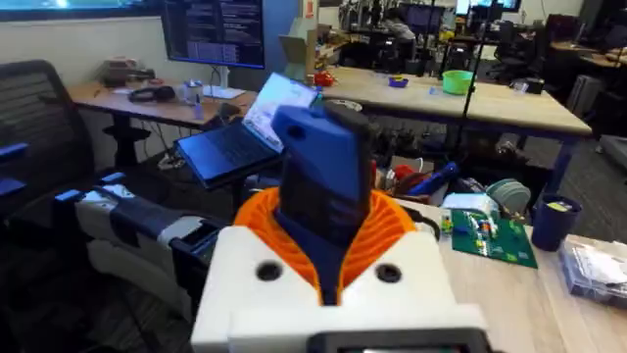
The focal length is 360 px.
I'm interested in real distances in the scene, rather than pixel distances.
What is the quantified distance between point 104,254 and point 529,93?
292.4cm

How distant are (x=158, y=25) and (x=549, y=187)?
285.3 cm

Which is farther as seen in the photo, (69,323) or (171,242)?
(69,323)

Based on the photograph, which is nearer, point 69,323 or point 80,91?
point 69,323

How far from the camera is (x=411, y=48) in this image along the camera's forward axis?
4.149 m

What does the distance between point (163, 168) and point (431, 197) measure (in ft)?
7.767

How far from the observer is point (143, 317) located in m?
1.584

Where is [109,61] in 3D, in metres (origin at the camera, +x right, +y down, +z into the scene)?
(-1.317, -0.695, 2.258)

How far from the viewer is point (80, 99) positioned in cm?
191.2

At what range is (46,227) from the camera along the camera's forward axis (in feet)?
4.755

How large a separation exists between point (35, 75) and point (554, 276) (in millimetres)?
2096

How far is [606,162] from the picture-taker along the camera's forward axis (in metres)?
3.389

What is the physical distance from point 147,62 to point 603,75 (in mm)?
5095

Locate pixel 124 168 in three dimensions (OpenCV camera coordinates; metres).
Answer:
(-1.132, -0.019, 2.100)

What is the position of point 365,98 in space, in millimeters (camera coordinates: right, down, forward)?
(301, -457, 2252)

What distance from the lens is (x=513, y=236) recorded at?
0.784 m

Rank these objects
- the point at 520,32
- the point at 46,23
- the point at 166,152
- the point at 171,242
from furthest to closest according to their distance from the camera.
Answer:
the point at 520,32
the point at 166,152
the point at 46,23
the point at 171,242

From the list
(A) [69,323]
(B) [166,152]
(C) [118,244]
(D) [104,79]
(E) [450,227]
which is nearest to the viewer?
(C) [118,244]

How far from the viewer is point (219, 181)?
101.2 centimetres

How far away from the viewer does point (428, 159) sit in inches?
105.92

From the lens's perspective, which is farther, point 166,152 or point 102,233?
point 166,152

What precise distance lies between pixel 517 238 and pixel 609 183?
2.957m

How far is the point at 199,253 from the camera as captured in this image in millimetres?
386
